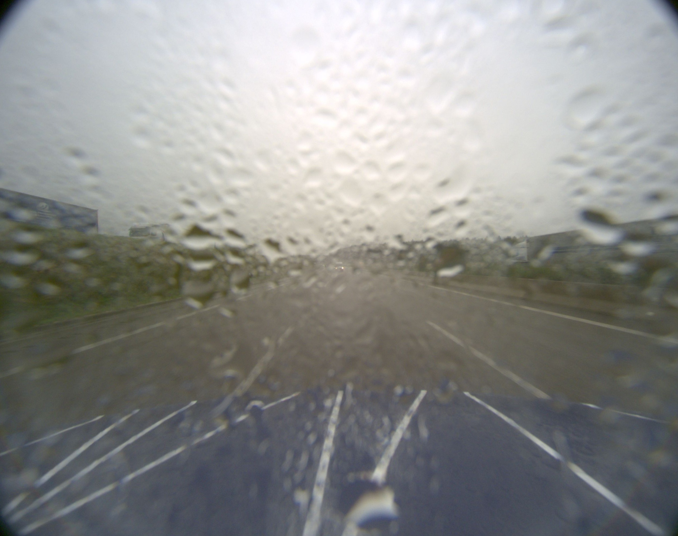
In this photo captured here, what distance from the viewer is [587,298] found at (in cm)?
713

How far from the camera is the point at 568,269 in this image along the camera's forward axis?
29.8 feet

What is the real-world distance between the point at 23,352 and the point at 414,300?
11564 mm

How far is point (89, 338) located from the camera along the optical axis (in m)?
6.33

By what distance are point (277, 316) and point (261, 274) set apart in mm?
28936

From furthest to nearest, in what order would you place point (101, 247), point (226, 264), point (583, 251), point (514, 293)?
1. point (226, 264)
2. point (583, 251)
3. point (101, 247)
4. point (514, 293)

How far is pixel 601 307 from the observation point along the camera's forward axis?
262 inches

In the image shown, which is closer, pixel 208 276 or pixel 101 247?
pixel 101 247

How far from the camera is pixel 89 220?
2164 cm

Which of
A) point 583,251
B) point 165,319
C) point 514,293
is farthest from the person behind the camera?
point 583,251

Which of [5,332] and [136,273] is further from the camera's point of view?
[136,273]

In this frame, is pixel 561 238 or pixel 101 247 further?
pixel 561 238

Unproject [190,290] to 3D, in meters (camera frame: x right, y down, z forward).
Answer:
(-10.97, 1.62, 18.17)

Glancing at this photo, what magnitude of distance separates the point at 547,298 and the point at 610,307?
6.49ft

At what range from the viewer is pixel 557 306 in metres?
7.97

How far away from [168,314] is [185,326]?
2.90 meters

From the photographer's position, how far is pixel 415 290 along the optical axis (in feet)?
47.2

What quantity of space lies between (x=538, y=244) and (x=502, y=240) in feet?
86.4

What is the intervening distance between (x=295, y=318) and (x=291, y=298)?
5108 millimetres

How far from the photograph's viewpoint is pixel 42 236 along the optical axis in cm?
1355

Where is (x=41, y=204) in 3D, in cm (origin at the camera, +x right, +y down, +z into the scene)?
(-2189, -466, 1823)

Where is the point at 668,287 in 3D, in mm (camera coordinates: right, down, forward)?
(8272, 497, 6071)

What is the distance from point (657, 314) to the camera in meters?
5.54
